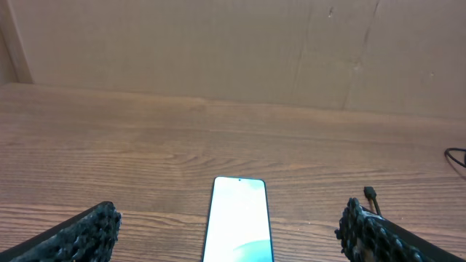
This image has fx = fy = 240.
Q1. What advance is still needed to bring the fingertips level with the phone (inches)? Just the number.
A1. 4.7

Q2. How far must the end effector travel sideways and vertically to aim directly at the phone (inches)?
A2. right: 0.2, down: 6.0

